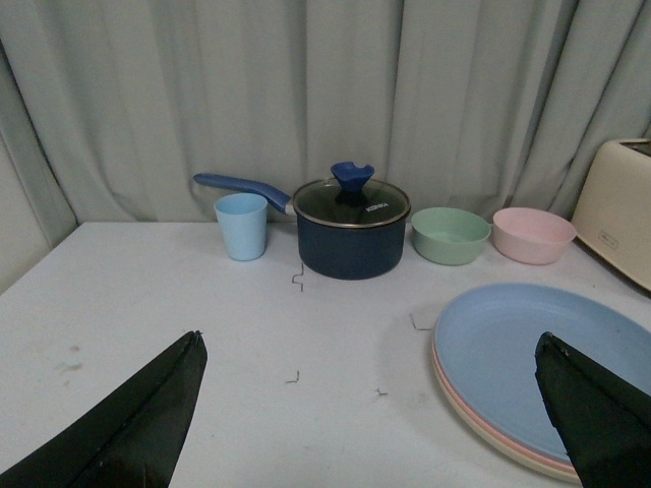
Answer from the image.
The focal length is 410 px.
### so is the blue plate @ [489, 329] left of the tool tip or what
No.

